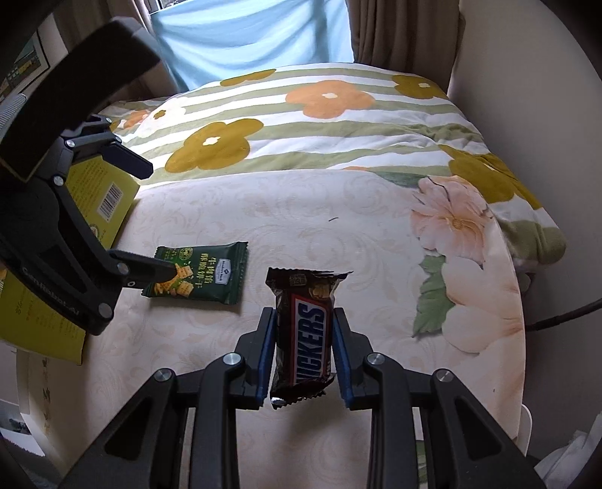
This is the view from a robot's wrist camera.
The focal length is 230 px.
How much farther from the camera is point (473, 128) than point (212, 315)? around 315 mm
i need the depth for point (189, 356) around 151 mm
What depth does the camera see point (230, 131) at? around 592 mm
Tell which is farther away: point (361, 189) or point (154, 312). point (361, 189)
